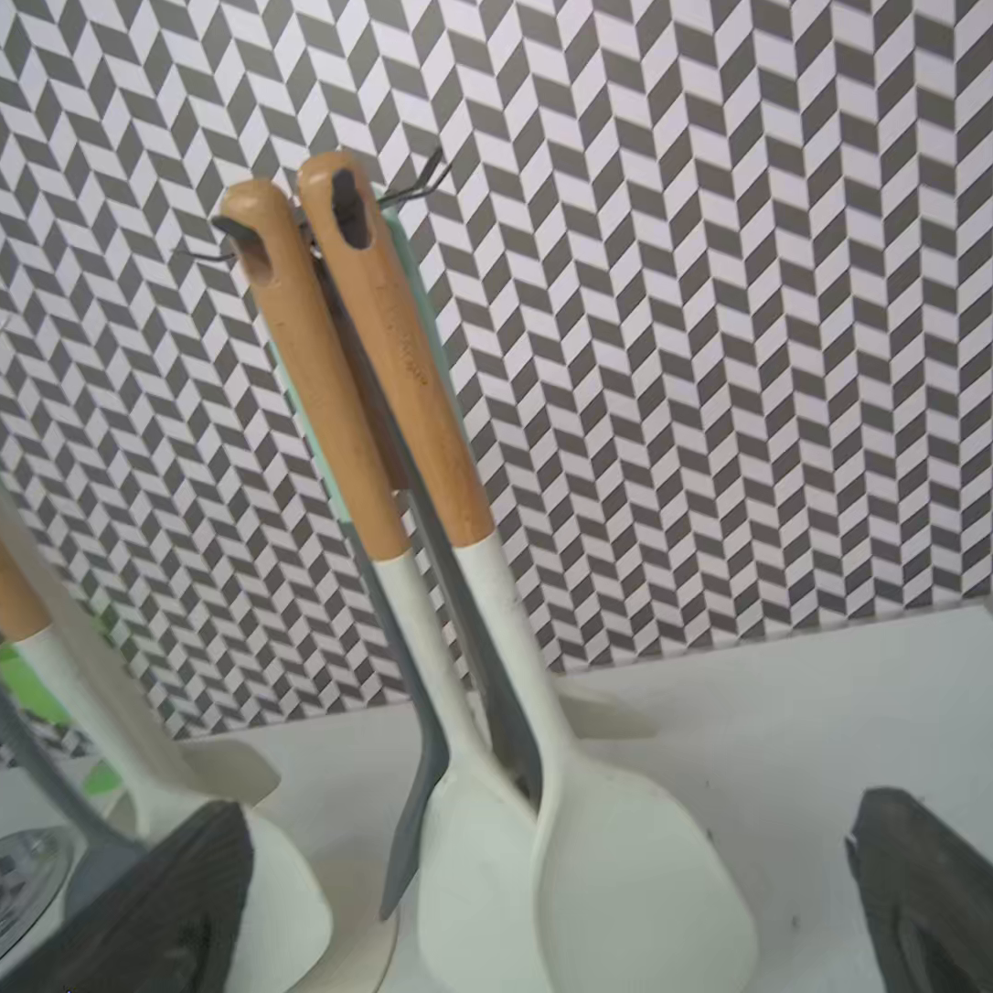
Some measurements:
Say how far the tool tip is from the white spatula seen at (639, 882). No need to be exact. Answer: Looks like 21 centimeters.
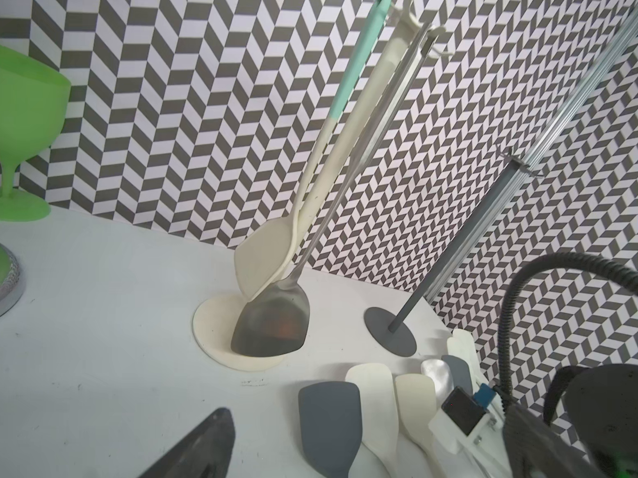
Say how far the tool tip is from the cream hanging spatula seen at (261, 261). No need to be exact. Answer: Looks like 27 centimeters.
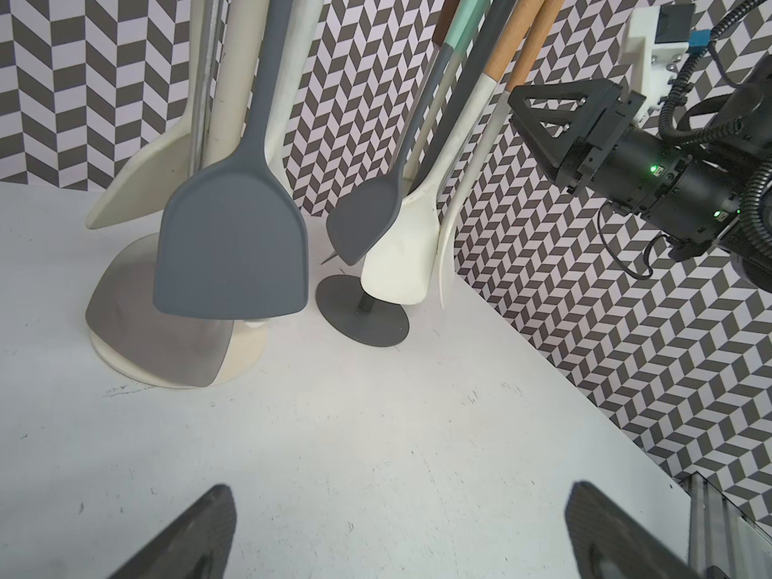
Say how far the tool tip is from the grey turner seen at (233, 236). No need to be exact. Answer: Looks like 18 centimeters.
